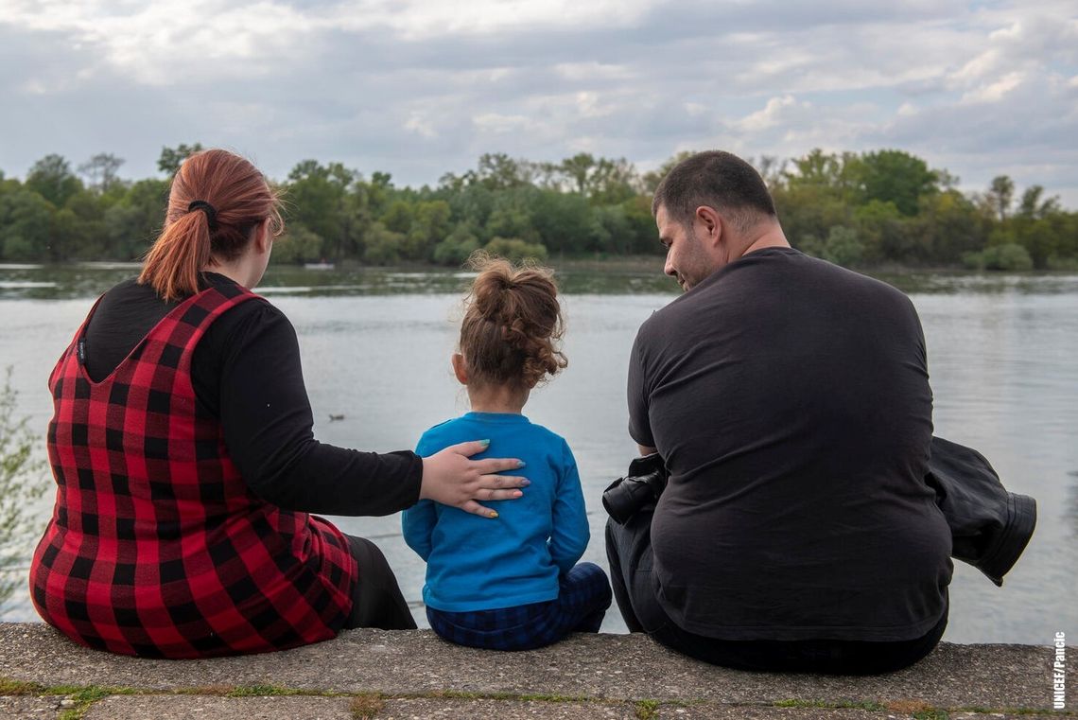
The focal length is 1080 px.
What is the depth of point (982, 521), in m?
2.357
